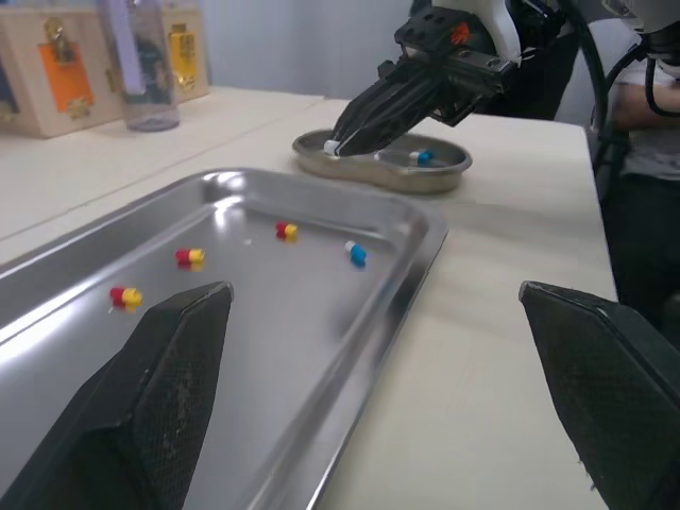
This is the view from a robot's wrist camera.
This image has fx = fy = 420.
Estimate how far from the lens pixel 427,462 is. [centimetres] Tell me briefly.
Approximately 15.2 centimetres.
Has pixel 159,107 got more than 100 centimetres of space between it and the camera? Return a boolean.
False
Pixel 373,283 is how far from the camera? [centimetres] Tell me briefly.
24.8 centimetres.
